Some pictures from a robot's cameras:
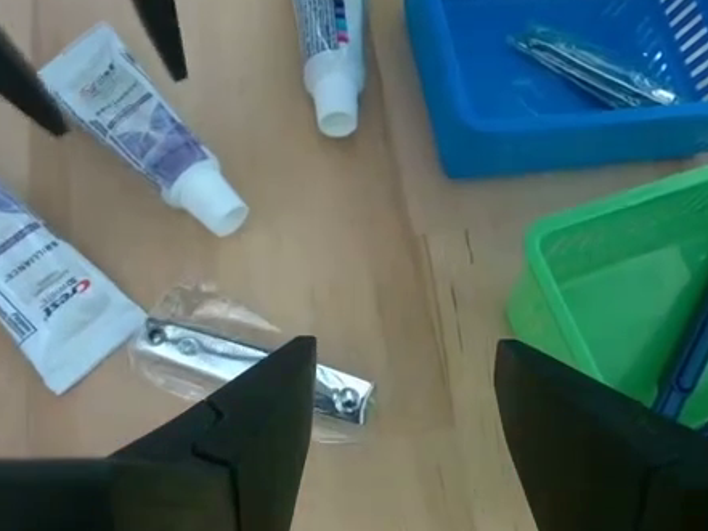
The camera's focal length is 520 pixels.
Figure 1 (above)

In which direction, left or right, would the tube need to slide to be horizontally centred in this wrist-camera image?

right

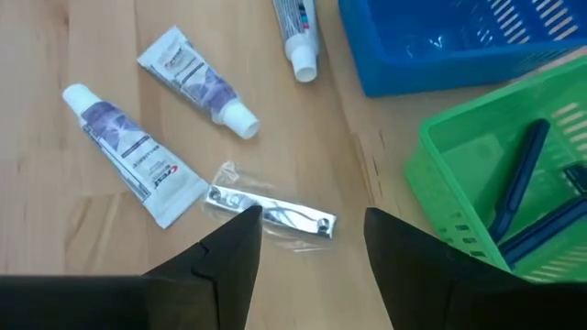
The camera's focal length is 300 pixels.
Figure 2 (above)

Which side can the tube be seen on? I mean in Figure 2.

left

